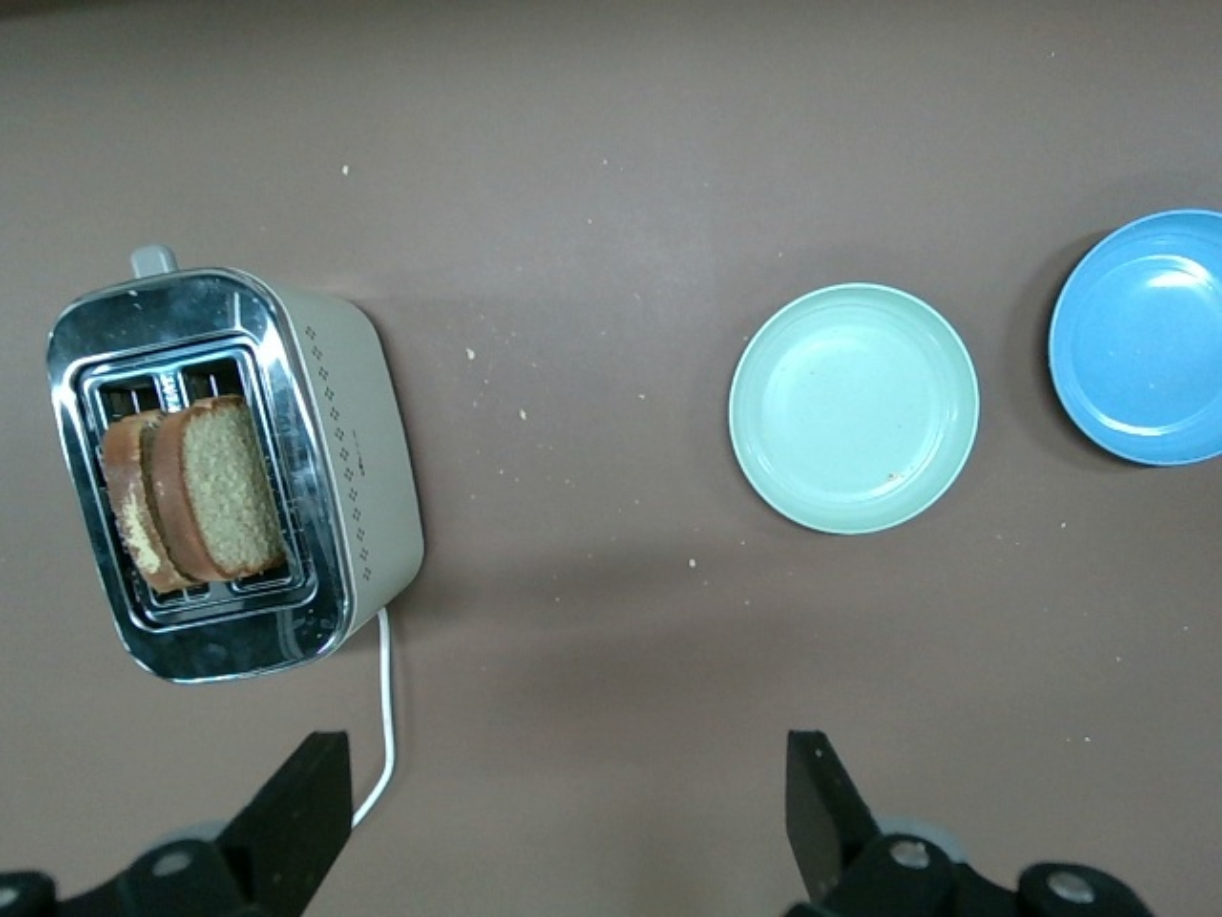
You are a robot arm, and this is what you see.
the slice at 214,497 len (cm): 10.1
